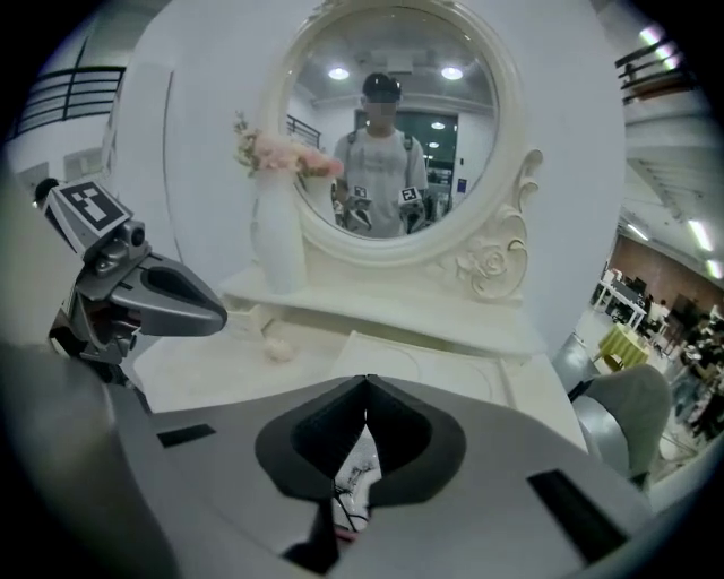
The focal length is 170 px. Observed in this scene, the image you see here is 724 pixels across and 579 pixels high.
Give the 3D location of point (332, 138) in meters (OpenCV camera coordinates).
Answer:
(-0.079, -0.361, 0.323)

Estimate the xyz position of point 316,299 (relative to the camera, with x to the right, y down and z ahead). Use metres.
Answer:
(-0.099, 0.016, 0.338)

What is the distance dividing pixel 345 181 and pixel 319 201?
0.082m

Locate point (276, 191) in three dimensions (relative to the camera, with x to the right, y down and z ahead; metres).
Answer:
(-0.160, -0.180, 0.265)

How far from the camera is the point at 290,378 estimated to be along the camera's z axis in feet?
0.900

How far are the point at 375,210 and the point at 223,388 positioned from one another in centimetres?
48.0

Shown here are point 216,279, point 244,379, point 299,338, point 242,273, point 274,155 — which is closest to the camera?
point 274,155

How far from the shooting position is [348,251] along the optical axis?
36.2 centimetres

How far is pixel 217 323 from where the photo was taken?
134 millimetres

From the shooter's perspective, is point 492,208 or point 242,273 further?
point 242,273

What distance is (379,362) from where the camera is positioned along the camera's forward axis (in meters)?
0.232

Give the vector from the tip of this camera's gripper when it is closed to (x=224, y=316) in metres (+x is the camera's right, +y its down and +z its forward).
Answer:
(-0.132, -0.029, 0.035)

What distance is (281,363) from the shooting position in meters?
0.301

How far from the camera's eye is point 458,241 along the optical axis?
29.6 centimetres

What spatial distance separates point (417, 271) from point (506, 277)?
0.187 meters

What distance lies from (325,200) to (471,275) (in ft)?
1.250

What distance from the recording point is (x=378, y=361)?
0.234 m

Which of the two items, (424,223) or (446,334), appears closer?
(446,334)

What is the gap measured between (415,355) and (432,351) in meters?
0.030

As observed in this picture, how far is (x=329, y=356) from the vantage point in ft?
1.053

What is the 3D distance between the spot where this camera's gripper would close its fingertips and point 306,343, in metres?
0.277

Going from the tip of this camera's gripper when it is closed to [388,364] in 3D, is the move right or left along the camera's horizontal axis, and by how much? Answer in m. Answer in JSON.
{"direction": "right", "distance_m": 0.039}

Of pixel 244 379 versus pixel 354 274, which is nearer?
pixel 244 379

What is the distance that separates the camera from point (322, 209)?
39.7 centimetres

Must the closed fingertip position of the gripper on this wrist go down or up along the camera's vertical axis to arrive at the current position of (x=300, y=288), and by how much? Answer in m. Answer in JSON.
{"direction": "up", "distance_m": 0.058}

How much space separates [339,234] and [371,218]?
8.3 cm

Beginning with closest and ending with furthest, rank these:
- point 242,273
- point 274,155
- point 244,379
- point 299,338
1. point 274,155
2. point 244,379
3. point 299,338
4. point 242,273
